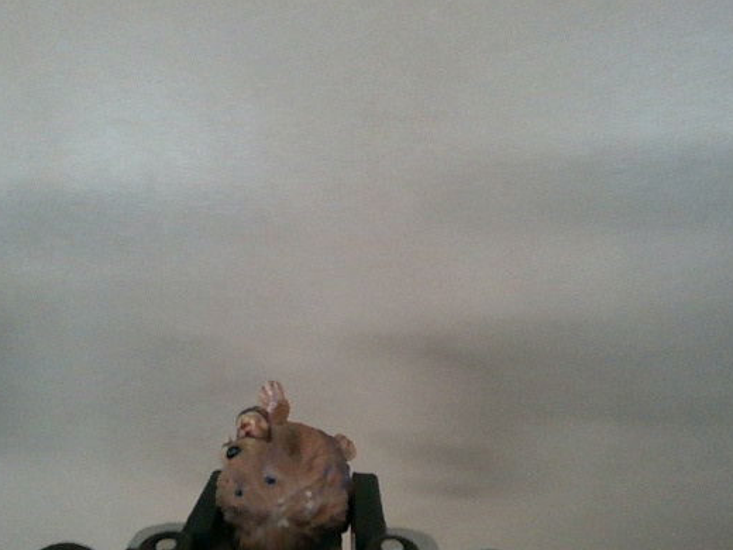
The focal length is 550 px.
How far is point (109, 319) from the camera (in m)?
0.285
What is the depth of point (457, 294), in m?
0.254
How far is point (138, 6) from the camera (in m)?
0.242
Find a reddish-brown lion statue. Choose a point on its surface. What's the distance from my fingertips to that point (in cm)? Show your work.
Where the fingertips would meet: at (292, 525), depth ≈ 16.4 cm
Reddish-brown lion statue: at (284, 494), depth ≈ 11.9 cm
Forward = object depth − fingertip depth = 11.9 − 16.4 = -4.5 cm
Right of the fingertips ≈ 0.1 cm
Down from the fingertips ≈ -2.4 cm
Total distance = √(forward² + right² + down²) = √((-4.5)² + 0.1² + (-2.4)²) = 5.1 cm
